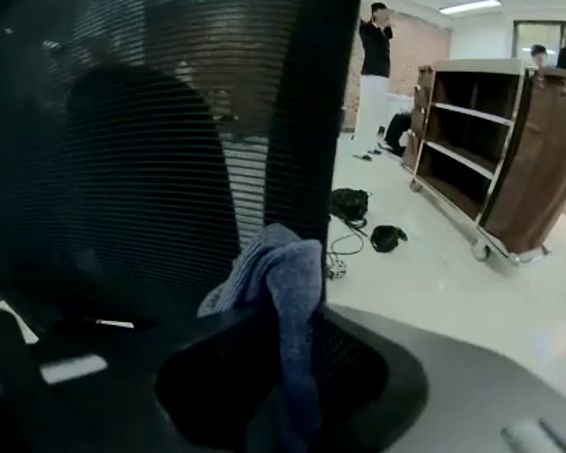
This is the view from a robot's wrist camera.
In camera coordinates, the blue cloth located at column 274, row 291 has a depth of 3.8 inches.
From the look of it, the surface at column 296, row 358 is 3.8 inches from the camera.
From the viewpoint of this photo, the surface at column 281, row 360 is 3.9 inches away.
Along the camera's viewing axis, the surface at column 283, row 320 is 3.8 inches out.
Straight-line distance, the blue cloth located at column 274, row 291 to the surface at column 296, row 358: 1.4 inches.
In this image, the depth of the surface at column 313, row 362 is roughly 3.7 inches.
From the viewpoint of this photo, the surface at column 267, row 255 is 3.7 inches away.
The surface at column 305, row 358 sits 3.8 inches from the camera.
